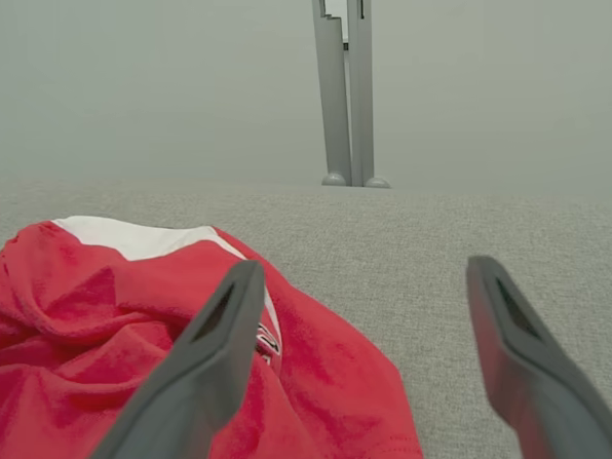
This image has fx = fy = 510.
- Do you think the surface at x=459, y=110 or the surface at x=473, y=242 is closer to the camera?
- the surface at x=473, y=242
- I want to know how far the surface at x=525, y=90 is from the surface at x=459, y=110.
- 89 mm
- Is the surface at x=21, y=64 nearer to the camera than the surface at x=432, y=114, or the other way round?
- the surface at x=432, y=114
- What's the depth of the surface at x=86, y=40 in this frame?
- 805 mm
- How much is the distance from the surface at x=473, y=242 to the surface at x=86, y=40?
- 712 mm
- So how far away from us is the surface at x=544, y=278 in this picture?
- 304 mm
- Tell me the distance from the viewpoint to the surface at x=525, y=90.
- 655 mm
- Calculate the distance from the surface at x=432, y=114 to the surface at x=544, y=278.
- 446 mm
